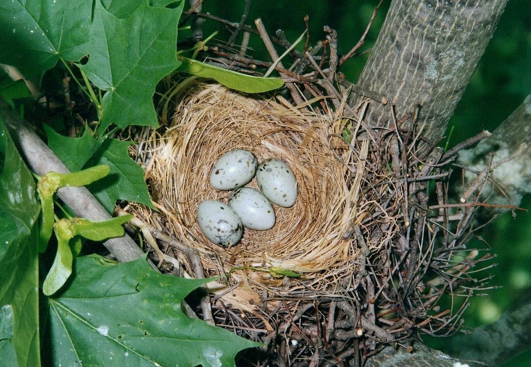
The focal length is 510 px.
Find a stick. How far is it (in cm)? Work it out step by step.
Location: (275, 57)
Endpoints: (256, 19), (299, 104)
Size in the image = √((299 - 256)² + (104 - 19)²) = 95 px
Actual size ≈ 4.0 cm
Distance = focal length · actual size / size in the image = 510 · 4.0 / 95 = 21.5 cm
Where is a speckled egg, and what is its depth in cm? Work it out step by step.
Location: (233, 169)
Endpoints: (211, 184), (254, 156)
Size in the image = √((254 - 211)² + (184 - 156)²) = 51 px
Actual size ≈ 2.5 cm
Distance = focal length · actual size / size in the image = 510 · 2.5 / 51 = 25.0 cm
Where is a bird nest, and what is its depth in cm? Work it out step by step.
Location: (327, 231)
Endpoints: (136, 138), (471, 295)
Size in the image = √((471 - 136)² + (295 - 138)²) = 370 px
Actual size ≈ 15.6 cm
Distance = focal length · actual size / size in the image = 510 · 15.6 / 370 = 21.5 cm
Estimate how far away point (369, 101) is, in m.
0.21
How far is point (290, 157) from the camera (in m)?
0.26
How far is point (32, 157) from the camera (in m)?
0.15
